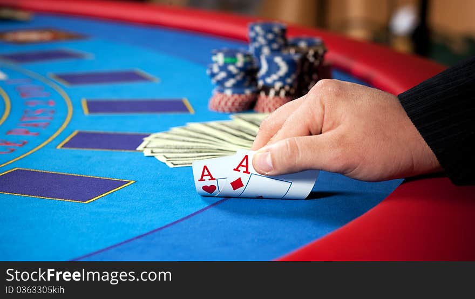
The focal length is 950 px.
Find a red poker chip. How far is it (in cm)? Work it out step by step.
Pixel: (230, 102)
Edge pixels: (208, 103), (255, 100)
Size in pixels = √((255 - 208)² + (103 - 100)²) = 47 px
Actual size ≈ 4.0 cm
Depth = focal length · actual size / size in pixels = 950 · 4.0 / 47 = 80.9 cm
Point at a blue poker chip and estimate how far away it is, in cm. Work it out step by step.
Pixel: (279, 68)
Edge pixels: (257, 74), (300, 63)
Size in pixels = √((300 - 257)² + (74 - 63)²) = 44 px
Actual size ≈ 3.7 cm
Depth = focal length · actual size / size in pixels = 950 · 3.7 / 44 = 79.9 cm
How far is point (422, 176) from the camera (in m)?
0.607
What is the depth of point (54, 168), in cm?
67.4
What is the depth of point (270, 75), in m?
0.807
